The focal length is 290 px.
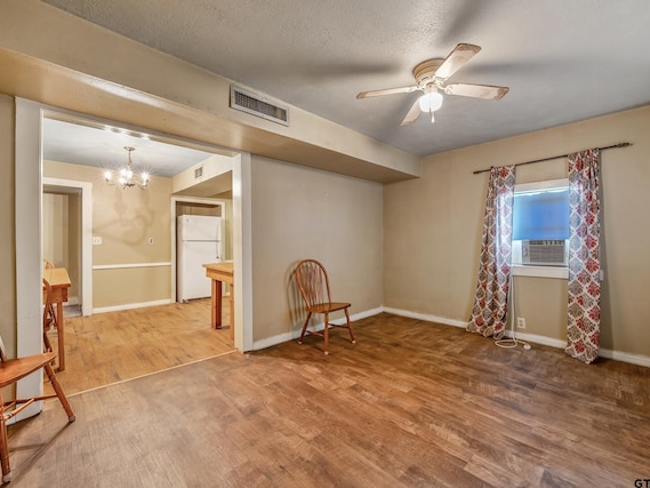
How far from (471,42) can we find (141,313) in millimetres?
5194

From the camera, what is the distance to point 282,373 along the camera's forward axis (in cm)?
254

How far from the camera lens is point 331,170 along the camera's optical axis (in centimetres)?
382

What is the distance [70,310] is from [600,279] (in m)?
7.23

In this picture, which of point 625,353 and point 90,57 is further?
point 625,353

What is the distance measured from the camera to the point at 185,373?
2.52 meters

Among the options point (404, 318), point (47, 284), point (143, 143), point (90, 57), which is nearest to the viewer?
point (90, 57)

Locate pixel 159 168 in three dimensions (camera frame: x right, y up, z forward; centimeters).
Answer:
(-270, 123, 460)

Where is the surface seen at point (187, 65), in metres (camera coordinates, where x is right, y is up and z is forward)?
(-0.93, 1.20, 1.92)

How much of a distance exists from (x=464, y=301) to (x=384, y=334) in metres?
1.20

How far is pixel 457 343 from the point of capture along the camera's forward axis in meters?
3.31

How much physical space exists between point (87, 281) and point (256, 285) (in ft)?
10.3

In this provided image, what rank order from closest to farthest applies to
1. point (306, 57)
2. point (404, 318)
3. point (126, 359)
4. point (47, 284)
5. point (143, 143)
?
1. point (306, 57)
2. point (47, 284)
3. point (126, 359)
4. point (143, 143)
5. point (404, 318)

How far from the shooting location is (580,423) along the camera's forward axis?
1882 millimetres

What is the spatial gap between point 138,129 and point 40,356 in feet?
5.64

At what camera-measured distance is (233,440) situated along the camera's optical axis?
1679 mm

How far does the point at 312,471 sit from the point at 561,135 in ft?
12.7

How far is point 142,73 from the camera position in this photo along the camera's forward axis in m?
1.73

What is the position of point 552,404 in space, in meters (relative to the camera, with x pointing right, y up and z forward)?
(1.60, -1.13, 2.10)

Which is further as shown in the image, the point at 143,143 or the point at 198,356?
the point at 143,143

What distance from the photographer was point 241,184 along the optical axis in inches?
116

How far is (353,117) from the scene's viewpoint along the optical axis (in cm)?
281
